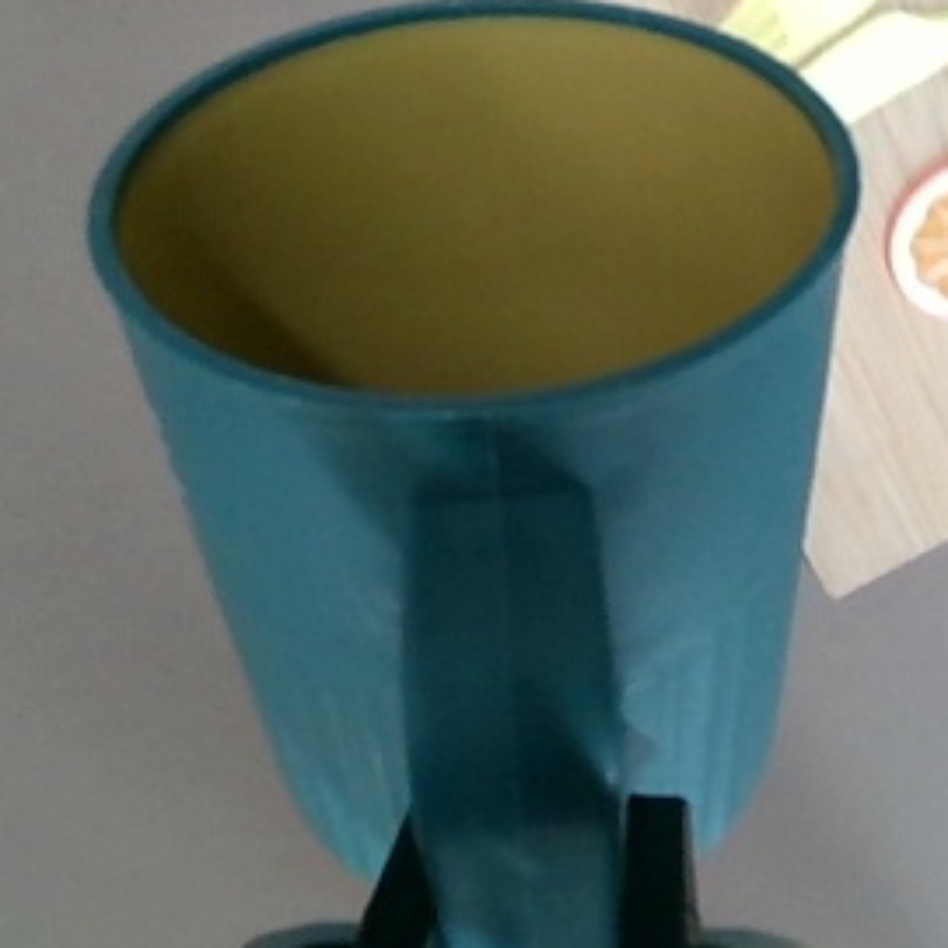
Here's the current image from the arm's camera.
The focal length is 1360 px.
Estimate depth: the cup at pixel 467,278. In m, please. Around 0.20 meters
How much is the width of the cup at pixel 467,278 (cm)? Around 7 centimeters
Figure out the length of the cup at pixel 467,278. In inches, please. Around 5 inches
